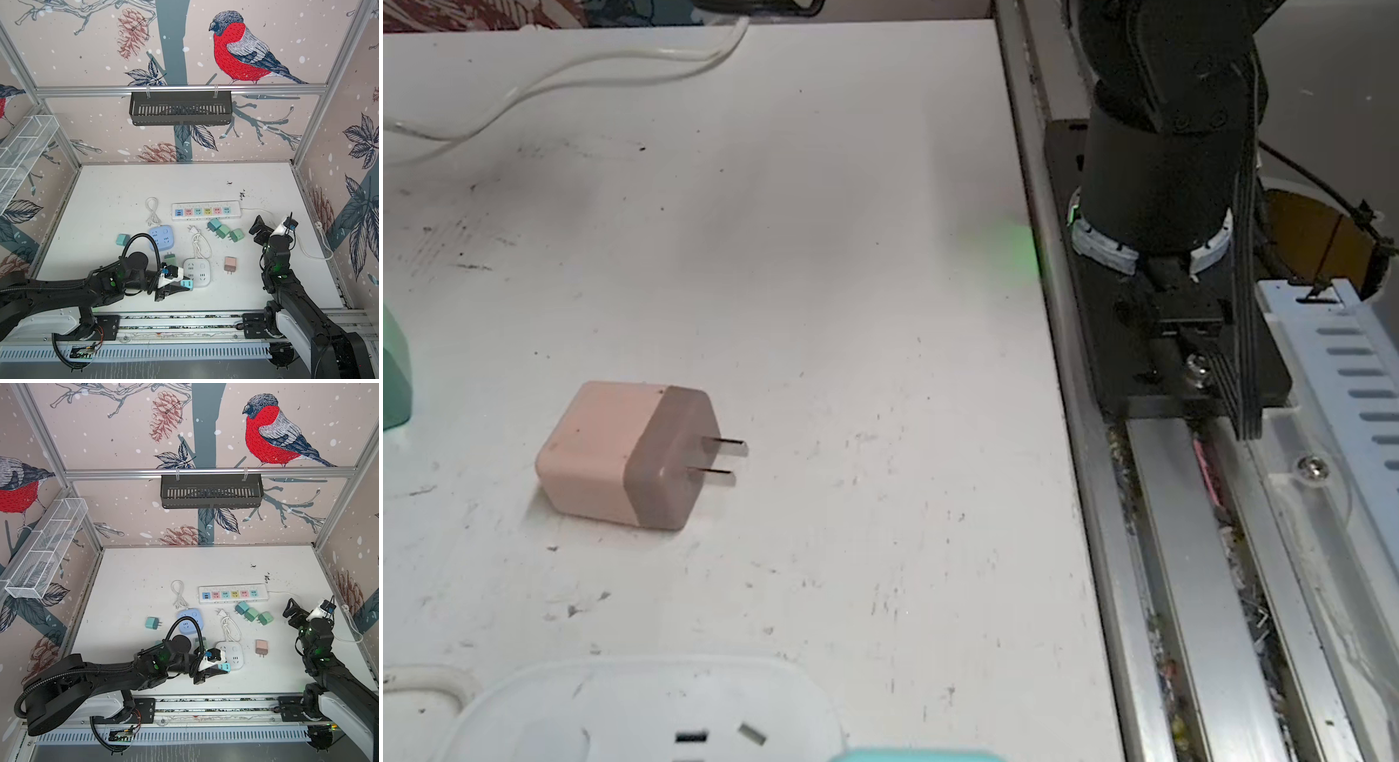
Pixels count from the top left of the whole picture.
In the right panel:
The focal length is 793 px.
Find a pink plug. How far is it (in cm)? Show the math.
Location: (629, 451)
Edge pixels: (629, 526), (643, 383)
Size in the image = sqrt((643 - 629)^2 + (526 - 383)^2) = 144 px
Real size ≈ 4.5 cm
Depth = focal length * real size / size in the image = 793 * 4.5 / 144 = 24.8 cm
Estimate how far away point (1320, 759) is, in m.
0.21
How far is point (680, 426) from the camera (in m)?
0.26
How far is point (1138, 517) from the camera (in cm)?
26.8
